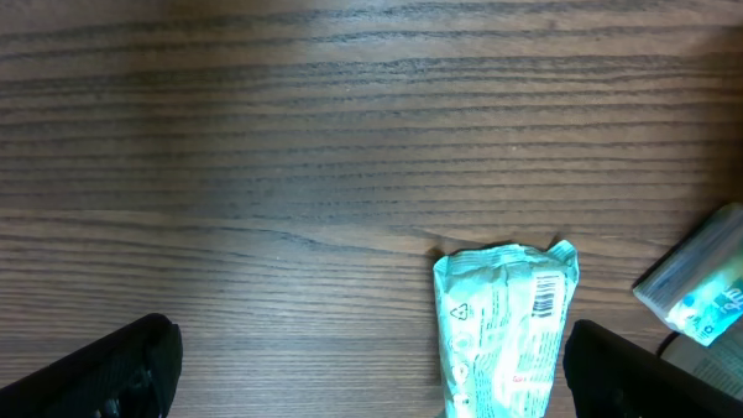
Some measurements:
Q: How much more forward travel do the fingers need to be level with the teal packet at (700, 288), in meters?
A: 0.103 metres.
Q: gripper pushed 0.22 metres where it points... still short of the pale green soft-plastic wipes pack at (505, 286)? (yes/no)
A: No.
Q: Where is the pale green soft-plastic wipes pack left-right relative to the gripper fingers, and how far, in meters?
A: Right 0.070 metres.
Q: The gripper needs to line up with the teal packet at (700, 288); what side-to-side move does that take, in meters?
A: Right 0.183 metres.
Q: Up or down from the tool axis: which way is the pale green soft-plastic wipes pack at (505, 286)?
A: Down.
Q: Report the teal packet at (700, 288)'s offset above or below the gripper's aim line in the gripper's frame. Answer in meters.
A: Down 0.069 metres.
